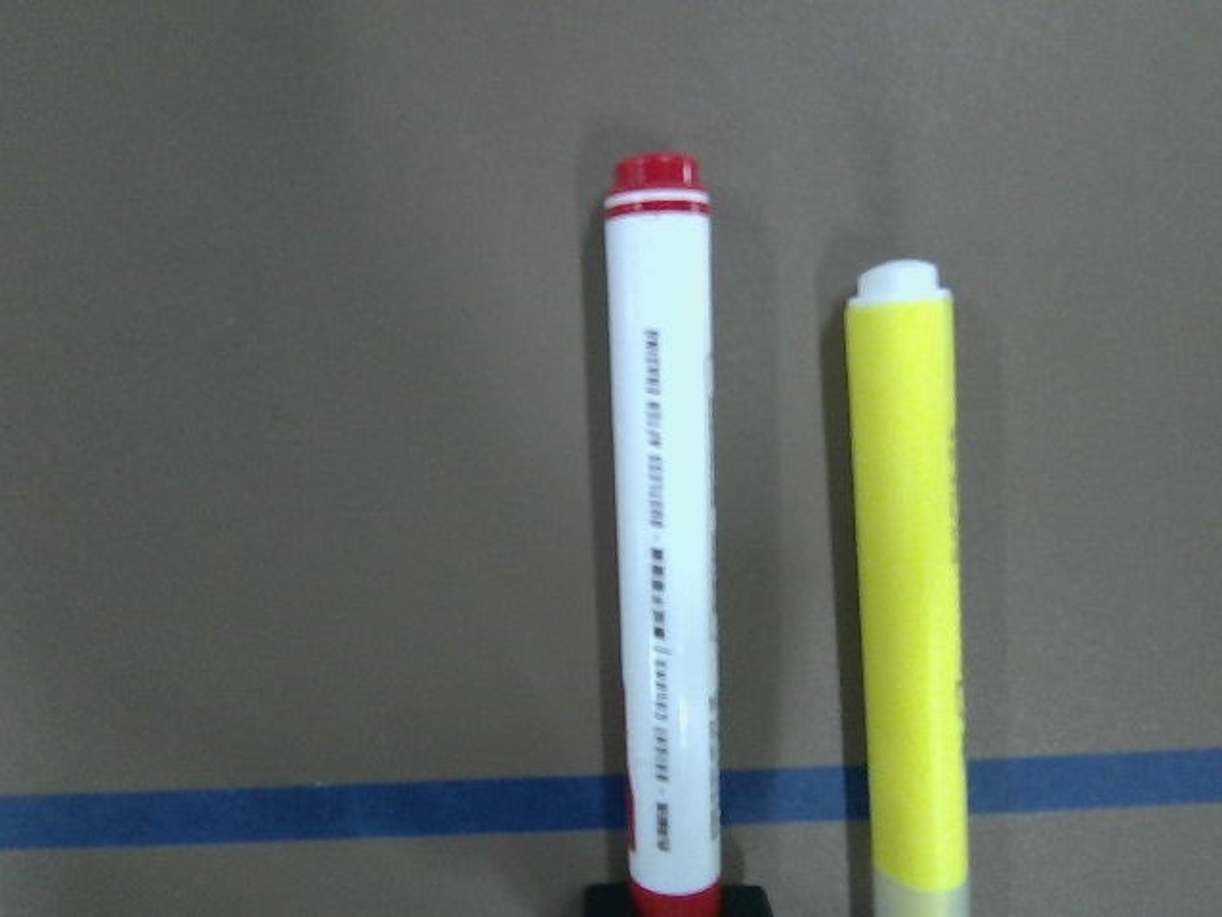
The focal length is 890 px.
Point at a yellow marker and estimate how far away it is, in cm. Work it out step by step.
Pixel: (898, 316)
Opposite edges: (860, 590), (958, 587)
Span in pixels = sqrt((958 - 860)**2 + (590 - 587)**2) = 98 px
True span ~ 1.4 cm
Depth = focal length * true span / span in pixels = 890 * 1.4 / 98 = 12.7 cm
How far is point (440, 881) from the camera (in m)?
0.15
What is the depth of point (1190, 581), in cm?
14.7
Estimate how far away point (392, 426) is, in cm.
14.3
